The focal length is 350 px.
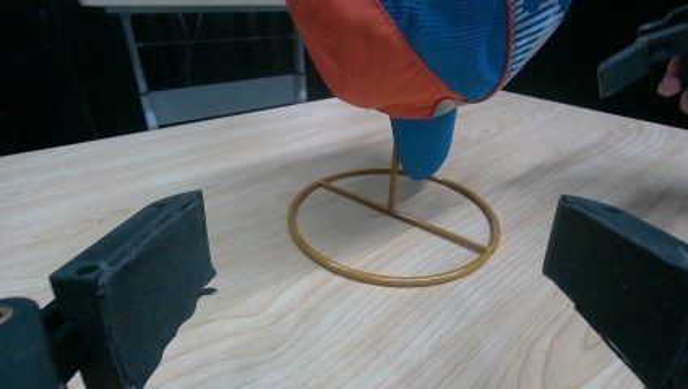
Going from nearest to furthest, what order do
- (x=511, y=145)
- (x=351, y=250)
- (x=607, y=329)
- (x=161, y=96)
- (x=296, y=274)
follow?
1. (x=607, y=329)
2. (x=296, y=274)
3. (x=351, y=250)
4. (x=511, y=145)
5. (x=161, y=96)

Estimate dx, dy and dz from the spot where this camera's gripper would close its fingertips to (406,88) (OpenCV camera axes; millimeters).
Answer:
(20, -59, 56)

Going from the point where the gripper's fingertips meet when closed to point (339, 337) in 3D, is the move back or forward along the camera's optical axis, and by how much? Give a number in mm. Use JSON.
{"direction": "forward", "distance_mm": 64}

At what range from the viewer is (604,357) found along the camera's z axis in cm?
16.8

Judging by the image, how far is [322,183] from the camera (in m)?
0.318

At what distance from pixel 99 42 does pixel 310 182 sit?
5.210 feet

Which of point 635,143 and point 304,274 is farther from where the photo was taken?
point 635,143

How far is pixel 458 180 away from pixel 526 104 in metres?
0.340

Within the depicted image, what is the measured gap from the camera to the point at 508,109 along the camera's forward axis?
21.72 inches

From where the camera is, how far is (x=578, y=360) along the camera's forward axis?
166 millimetres

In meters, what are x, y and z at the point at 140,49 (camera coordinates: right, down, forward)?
(-0.884, -0.632, 1.516)

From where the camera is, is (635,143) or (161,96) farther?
(161,96)

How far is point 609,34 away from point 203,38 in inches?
62.73

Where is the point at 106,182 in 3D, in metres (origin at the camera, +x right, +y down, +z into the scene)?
(-0.222, -0.012, 0.326)

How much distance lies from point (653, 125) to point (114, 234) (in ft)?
2.119

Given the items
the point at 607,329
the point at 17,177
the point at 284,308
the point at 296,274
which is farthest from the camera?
the point at 17,177

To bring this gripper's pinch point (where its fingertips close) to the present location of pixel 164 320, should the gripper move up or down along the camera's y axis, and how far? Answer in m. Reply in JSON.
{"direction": "down", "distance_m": 0.020}

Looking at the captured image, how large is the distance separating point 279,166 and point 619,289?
0.318 metres

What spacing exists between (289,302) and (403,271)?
7.2cm

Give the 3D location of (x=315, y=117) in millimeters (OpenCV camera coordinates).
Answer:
(-41, -111, 505)

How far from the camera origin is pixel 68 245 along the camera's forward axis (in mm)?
242

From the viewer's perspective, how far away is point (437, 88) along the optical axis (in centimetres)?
17.2

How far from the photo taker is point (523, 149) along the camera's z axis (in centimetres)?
40.3

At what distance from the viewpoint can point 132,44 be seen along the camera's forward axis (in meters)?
1.355

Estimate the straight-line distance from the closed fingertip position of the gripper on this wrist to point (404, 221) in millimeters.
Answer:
162

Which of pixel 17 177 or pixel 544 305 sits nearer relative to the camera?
pixel 544 305

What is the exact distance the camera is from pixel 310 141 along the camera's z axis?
0.423 meters
